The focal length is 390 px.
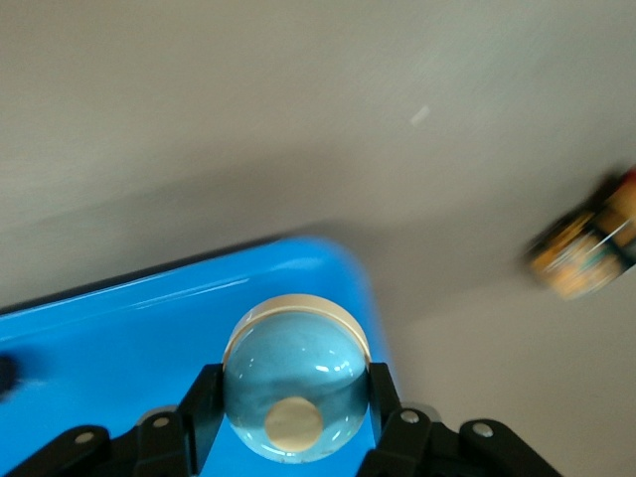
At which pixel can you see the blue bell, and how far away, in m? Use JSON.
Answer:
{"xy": [295, 382], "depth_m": 0.133}

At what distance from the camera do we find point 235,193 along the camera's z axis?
0.228 metres

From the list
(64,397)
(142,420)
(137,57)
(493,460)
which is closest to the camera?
(493,460)

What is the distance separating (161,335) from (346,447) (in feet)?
0.502

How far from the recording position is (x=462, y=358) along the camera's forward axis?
25.9 cm

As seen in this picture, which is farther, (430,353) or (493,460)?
(430,353)

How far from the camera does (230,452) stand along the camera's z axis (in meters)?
0.279

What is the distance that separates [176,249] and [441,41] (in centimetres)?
19.4

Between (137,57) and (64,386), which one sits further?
(64,386)

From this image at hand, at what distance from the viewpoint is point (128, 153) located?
0.221 m

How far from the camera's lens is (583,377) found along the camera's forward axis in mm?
264

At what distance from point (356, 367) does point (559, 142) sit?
18.1cm

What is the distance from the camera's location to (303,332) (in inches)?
5.56

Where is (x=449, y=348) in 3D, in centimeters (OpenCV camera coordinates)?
(8.7, 7.3, 25.7)

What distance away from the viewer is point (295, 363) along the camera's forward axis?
0.135m

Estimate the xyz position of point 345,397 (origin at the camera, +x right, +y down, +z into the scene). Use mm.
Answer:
(9, 57, 137)

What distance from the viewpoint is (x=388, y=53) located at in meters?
0.208

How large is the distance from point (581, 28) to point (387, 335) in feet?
0.680
